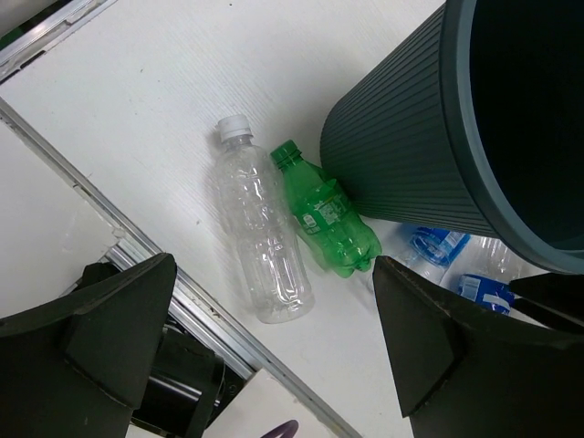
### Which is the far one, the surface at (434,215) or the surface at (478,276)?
the surface at (478,276)

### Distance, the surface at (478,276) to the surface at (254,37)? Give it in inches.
approximately 16.2 inches

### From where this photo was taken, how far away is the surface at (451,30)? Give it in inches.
approximately 7.1 inches

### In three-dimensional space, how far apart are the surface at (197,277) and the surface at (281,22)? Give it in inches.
approximately 11.9 inches

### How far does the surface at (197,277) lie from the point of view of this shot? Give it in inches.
approximately 15.0 inches

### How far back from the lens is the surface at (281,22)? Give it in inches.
approximately 15.9 inches

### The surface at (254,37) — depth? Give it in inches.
approximately 15.6 inches

